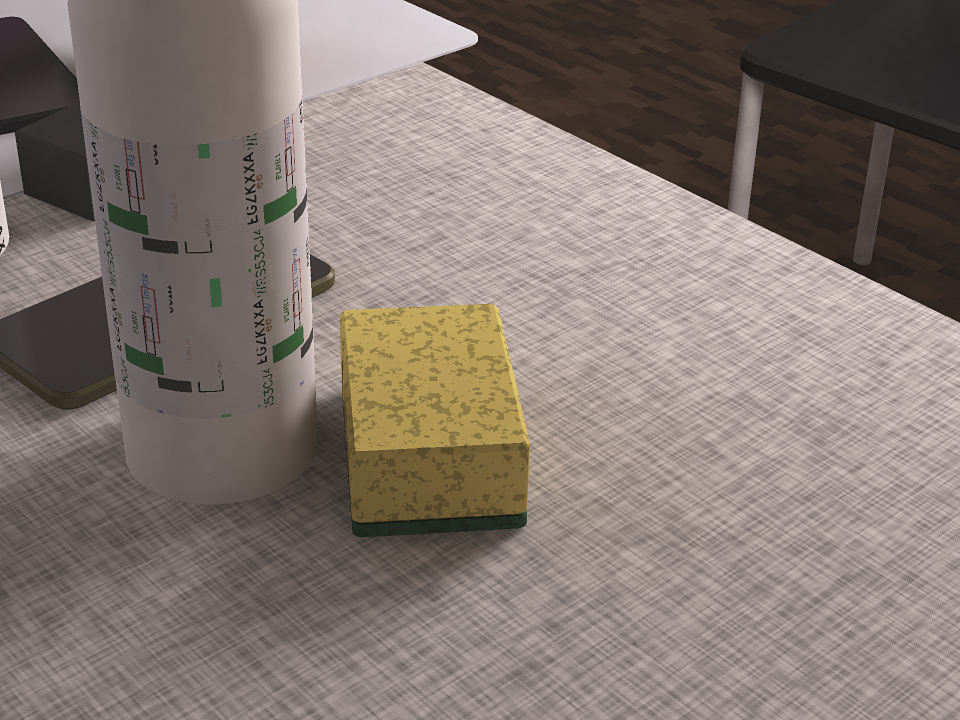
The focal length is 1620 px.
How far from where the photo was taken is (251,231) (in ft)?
1.824

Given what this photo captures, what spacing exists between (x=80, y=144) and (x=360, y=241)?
0.143 m

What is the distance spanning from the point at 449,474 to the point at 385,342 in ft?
0.249

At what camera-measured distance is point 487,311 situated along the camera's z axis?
2.160 ft

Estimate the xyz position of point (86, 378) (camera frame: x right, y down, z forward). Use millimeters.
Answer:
(-162, 8, 667)

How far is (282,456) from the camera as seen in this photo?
61.5 centimetres

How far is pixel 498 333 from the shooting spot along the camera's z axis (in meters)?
0.645

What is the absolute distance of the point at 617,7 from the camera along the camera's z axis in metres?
3.420

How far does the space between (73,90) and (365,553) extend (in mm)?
423

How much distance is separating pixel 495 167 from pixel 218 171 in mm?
331

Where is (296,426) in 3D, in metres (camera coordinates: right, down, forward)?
(-0.070, 0.025, 0.615)

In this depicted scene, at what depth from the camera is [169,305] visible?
56.5 cm

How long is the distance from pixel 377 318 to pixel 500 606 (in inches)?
5.58

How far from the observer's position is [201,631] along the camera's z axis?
55.5 cm

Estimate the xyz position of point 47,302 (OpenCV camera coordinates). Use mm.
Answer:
(-191, -25, 717)

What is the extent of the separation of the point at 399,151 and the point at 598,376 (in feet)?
0.763

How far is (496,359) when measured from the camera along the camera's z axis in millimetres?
629

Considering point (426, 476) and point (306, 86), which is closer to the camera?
point (426, 476)

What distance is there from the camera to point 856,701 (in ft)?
1.748

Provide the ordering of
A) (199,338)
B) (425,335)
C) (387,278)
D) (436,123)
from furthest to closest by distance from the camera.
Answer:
(436,123), (387,278), (425,335), (199,338)

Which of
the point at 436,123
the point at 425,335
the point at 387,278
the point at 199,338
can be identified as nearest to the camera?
the point at 199,338

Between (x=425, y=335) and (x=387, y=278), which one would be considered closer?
(x=425, y=335)
